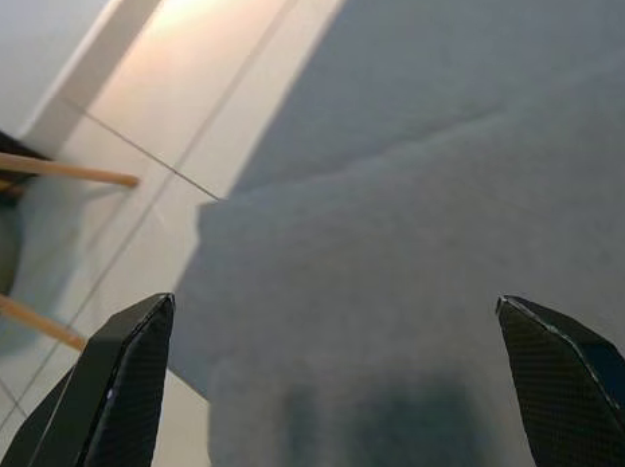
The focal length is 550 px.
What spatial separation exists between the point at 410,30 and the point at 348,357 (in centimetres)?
34.6

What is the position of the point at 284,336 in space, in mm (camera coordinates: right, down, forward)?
(-17, 60, 318)

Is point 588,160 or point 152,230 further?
point 152,230

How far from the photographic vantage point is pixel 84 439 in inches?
2.67

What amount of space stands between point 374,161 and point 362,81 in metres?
0.181

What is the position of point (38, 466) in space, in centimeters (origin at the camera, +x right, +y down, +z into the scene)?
(-3.4, 2.9, 6.5)

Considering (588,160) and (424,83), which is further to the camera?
(424,83)

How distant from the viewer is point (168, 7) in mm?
1258

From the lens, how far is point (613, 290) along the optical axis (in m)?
0.254

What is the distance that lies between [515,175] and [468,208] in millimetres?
32

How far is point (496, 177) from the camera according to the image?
0.991 ft

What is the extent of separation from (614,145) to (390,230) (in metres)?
0.123

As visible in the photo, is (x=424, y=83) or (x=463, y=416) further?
(x=424, y=83)

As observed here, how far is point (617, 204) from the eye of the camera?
27.2 centimetres

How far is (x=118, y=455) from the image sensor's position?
0.250 ft

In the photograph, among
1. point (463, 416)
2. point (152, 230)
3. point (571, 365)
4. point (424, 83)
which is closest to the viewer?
point (571, 365)

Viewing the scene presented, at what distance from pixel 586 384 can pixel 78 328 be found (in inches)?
43.44

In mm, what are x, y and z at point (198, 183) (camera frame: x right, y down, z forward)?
(-222, -97, 1047)

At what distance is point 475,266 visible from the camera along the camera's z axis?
27.9 cm

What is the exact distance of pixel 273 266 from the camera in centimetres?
34.5

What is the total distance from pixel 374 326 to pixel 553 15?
0.324 metres

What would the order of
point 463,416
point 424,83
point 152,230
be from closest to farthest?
point 463,416
point 424,83
point 152,230

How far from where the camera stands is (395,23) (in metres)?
0.525
